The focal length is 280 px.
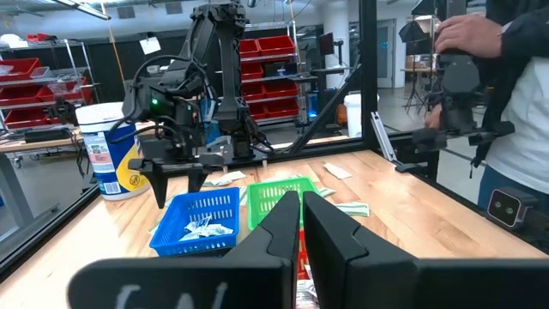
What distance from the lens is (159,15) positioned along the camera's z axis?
11.312 feet

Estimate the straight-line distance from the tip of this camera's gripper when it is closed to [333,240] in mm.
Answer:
41

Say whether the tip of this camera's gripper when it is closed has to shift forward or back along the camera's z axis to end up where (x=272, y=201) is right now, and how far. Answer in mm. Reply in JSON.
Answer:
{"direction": "forward", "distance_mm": 382}

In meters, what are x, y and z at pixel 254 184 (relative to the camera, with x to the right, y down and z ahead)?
(-0.039, 0.048, 0.486)

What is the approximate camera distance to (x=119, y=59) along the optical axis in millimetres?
3184

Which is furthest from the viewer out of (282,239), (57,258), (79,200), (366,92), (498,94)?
(366,92)

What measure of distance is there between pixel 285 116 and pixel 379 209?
2.91 meters

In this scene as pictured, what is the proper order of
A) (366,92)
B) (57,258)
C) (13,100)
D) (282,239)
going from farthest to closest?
(13,100) → (366,92) → (57,258) → (282,239)

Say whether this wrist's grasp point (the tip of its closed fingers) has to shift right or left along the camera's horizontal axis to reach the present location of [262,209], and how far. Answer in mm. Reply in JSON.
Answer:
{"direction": "left", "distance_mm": 34}

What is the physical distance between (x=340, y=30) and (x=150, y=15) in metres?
2.42

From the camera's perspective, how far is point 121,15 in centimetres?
338.2

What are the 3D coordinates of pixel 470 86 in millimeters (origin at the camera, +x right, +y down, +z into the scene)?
(322, -118, 457)

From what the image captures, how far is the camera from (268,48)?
9.991 ft

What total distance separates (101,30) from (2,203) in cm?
226.8

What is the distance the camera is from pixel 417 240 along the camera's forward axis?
1.255 ft

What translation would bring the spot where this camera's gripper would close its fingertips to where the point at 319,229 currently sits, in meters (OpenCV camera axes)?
(0.002, 0.002, -0.029)

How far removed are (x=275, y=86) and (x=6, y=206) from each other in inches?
102.30

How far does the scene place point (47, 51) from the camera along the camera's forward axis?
3044mm

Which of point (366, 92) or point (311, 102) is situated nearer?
point (366, 92)

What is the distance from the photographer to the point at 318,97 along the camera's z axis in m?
3.43

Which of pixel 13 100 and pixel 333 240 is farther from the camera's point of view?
pixel 13 100

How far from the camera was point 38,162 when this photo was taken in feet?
12.15

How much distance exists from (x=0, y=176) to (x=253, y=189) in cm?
244.3

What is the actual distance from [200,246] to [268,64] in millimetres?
2944

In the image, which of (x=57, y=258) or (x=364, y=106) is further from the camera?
(x=364, y=106)

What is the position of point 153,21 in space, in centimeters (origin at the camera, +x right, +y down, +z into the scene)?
(-155.1, -169.6, 345.1)

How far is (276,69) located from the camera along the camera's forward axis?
3088 mm
